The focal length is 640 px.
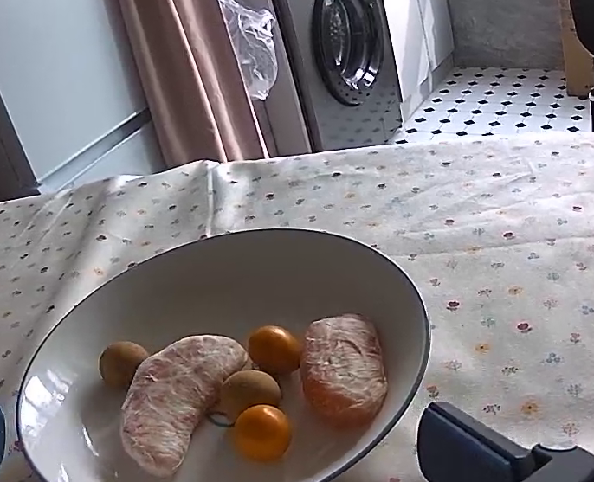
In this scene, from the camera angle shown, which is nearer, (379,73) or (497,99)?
(379,73)

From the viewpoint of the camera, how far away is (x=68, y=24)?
3.693 ft

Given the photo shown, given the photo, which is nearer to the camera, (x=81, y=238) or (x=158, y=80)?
(x=81, y=238)

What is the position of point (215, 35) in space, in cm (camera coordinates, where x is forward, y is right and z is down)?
(136.3, -17.2, -45.4)

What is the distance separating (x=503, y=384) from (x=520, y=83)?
2466 mm

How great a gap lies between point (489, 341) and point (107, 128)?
106.4cm

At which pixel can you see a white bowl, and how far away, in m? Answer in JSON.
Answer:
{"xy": [190, 268], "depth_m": 0.390}

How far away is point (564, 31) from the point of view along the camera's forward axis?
2.191 meters

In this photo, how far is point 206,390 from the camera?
315 millimetres

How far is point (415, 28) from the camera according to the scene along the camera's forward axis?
240.1 cm

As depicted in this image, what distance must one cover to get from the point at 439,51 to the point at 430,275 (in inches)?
97.28

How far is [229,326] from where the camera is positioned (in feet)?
1.225

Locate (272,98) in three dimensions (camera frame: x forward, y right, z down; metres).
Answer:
(1.679, -0.061, -0.377)

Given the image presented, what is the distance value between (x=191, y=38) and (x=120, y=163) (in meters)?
0.307

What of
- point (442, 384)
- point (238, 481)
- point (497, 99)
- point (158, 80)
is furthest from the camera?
point (497, 99)

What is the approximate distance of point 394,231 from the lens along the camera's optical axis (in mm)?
437

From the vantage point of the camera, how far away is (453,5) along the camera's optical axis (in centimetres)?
269.4

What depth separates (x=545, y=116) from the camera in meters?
2.217
